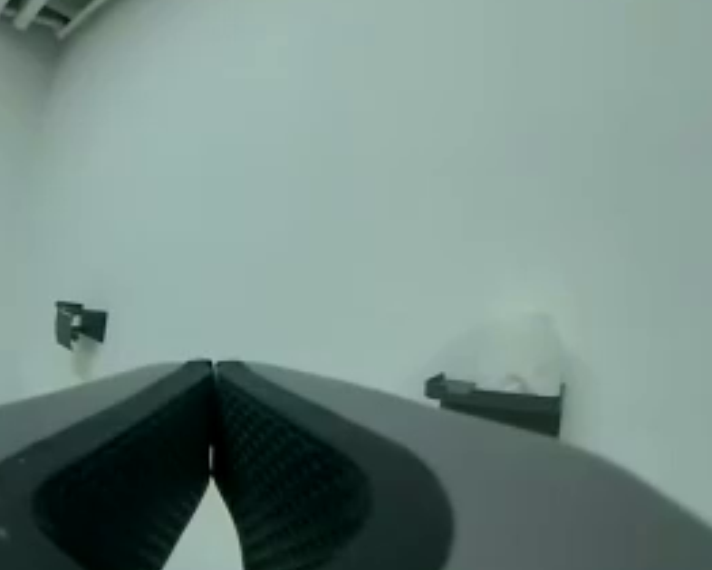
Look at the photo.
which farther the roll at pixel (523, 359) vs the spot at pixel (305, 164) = spot at pixel (305, 164)
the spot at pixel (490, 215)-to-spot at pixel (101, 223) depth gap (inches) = 20.6
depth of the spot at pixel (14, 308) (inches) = 59.9
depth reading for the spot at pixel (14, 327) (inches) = 58.8
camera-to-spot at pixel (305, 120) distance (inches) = 32.9
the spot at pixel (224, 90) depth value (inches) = 38.0
